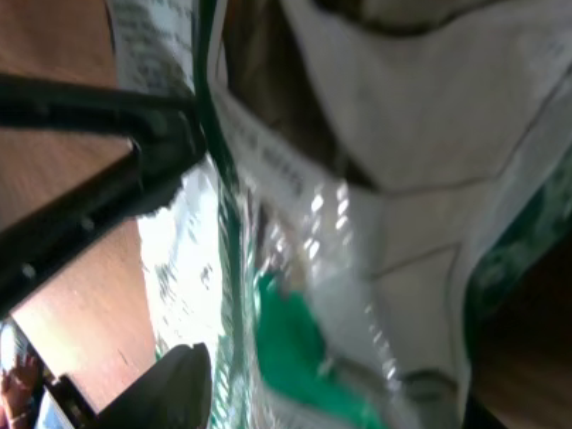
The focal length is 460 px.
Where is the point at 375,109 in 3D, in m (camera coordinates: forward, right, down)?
(0.068, 0.013, -0.016)

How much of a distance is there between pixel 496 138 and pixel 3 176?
0.34 metres

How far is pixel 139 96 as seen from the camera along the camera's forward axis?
0.328 ft

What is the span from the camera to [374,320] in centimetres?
7.1

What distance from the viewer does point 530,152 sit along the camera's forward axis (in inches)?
2.42

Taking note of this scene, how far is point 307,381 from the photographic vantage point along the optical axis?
80mm

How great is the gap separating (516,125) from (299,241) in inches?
1.44

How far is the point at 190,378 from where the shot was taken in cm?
8.8

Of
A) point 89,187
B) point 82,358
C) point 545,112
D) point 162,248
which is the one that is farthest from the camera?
point 82,358

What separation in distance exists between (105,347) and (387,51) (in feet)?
0.94

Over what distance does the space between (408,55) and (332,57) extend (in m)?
0.01

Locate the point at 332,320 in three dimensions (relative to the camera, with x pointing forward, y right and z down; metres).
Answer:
(0.074, 0.007, 0.017)

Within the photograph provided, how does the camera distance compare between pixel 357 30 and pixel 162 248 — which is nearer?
pixel 357 30

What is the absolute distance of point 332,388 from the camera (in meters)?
0.08

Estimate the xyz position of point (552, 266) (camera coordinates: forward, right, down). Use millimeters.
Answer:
(69, 41, 8)

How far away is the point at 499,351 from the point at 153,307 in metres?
0.14

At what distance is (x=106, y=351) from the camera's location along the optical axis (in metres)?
0.30

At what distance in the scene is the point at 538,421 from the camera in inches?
3.18

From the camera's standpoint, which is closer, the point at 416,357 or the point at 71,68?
the point at 416,357

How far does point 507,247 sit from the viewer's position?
0.07 m

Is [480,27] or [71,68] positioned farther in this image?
[71,68]

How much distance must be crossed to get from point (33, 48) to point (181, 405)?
6.58 inches

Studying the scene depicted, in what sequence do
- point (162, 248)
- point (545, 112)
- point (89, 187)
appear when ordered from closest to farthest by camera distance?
point (545, 112) → point (89, 187) → point (162, 248)
